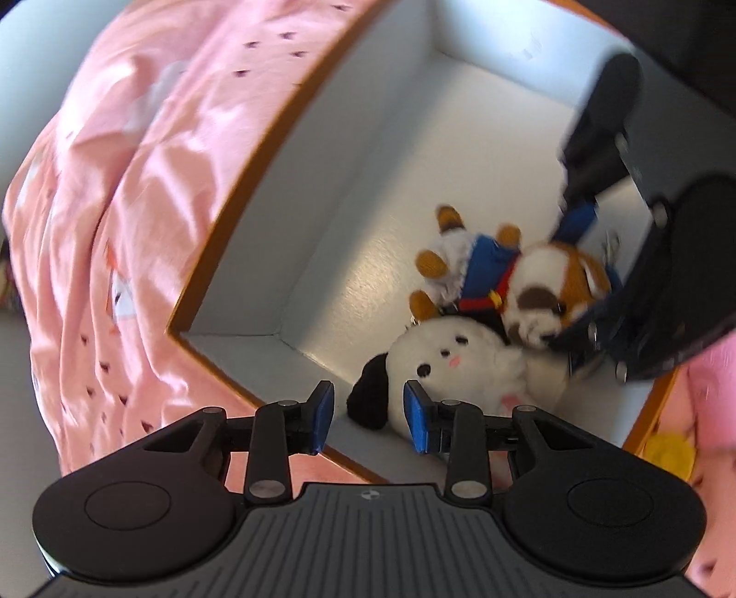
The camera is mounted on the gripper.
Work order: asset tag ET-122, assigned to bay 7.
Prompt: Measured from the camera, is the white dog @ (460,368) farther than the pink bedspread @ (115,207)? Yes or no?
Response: no

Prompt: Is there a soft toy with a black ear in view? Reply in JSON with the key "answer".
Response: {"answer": "yes"}

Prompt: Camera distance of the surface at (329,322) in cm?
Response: 24.7

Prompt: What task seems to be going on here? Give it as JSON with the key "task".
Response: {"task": "handling plush toys in an open box"}

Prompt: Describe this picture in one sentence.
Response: Black robot grippers are over an open box with a pale inside that holds two plush animals and sits on wrinkled pink patterned fabric.

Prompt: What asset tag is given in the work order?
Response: The asset tag is ET-122.

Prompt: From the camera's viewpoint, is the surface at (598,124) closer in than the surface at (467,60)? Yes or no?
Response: yes

